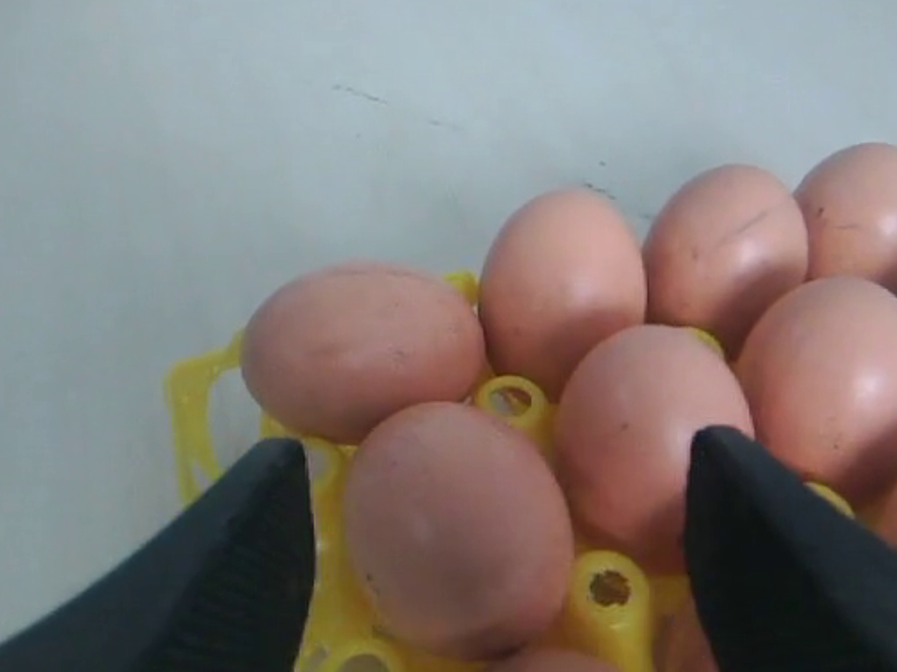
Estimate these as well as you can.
Prompt: Is the tray located at 205,394 beyond where the jaws end up after a 220 mm advance along their pointing direction?
Response: No

Prompt: To grab the tray located at 205,394, do I steer left or right?
Response: Left

Prompt: Along the gripper frame's vertical axis, how far is the egg located at 453,528 from where the gripper points? No need to be exact.
Response: Down 27 mm

Prompt: distance left right from fingers to the egg located at 453,528? No need to be exact.
Response: Left 7 mm

Prompt: The egg located at 453,528 — depth? No need to be exact.
Response: About 156 mm

